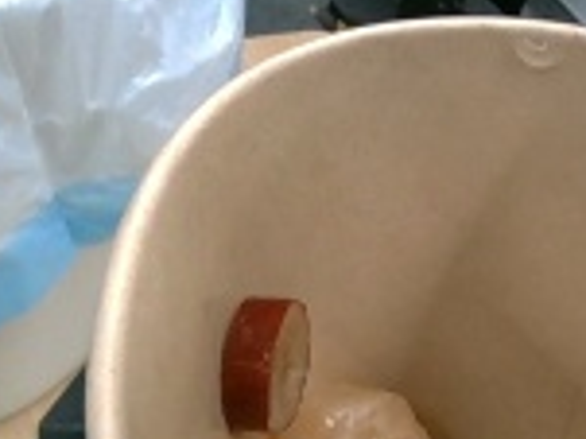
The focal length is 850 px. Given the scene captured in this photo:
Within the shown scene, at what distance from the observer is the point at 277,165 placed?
102 millimetres

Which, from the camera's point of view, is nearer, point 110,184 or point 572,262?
point 572,262

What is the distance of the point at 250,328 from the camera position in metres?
0.101

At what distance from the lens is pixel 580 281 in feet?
0.394

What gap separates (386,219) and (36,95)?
0.182 m

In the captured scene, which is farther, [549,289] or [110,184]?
[110,184]

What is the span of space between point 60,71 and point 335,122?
0.189m

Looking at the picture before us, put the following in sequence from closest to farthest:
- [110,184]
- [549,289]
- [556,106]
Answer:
1. [556,106]
2. [549,289]
3. [110,184]

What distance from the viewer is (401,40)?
0.327 ft

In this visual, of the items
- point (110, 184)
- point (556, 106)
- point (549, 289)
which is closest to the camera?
point (556, 106)

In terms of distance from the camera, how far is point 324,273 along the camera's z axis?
12.7cm

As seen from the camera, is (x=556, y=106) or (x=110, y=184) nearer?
(x=556, y=106)

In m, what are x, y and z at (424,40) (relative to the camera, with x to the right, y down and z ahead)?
(0.016, -0.021, 0.100)

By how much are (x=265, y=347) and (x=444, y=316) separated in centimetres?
5.4

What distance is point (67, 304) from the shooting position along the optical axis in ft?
1.276

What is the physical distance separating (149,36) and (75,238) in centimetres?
8.6

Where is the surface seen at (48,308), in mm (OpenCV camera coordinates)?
(-105, 40, 379)

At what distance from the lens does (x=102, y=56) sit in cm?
27.8

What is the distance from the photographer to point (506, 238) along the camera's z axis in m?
0.126

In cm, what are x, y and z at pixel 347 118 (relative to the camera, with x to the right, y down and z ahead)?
(0.7, -1.2, 10.6)

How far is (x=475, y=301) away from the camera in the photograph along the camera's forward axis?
13.8cm

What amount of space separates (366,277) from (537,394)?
0.126ft
